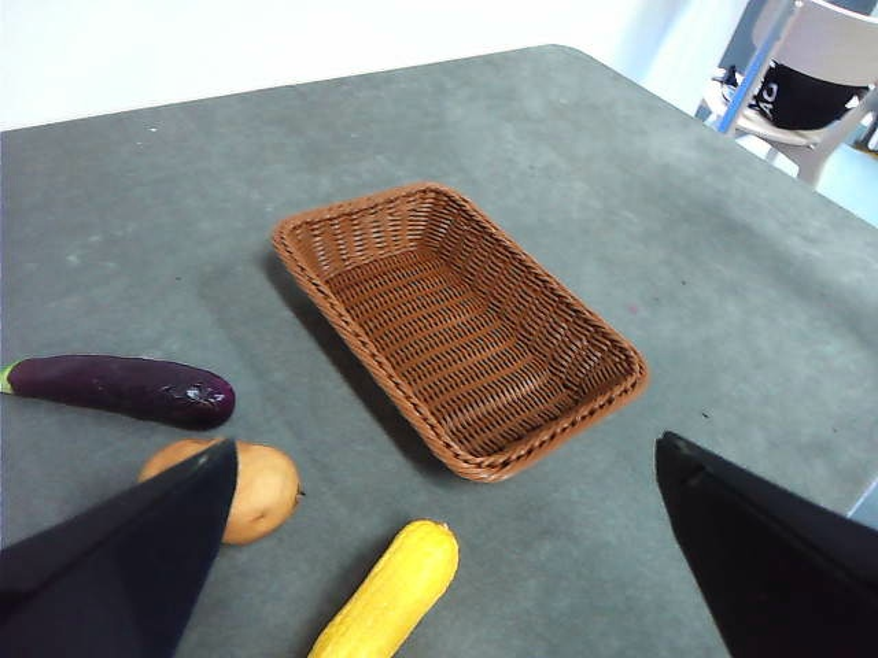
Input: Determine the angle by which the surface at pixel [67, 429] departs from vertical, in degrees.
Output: 90
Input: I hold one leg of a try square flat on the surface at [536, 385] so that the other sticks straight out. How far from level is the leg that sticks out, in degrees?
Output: 86
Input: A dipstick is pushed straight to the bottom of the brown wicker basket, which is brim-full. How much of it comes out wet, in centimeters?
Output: 6
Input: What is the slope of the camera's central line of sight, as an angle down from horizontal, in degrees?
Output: 44
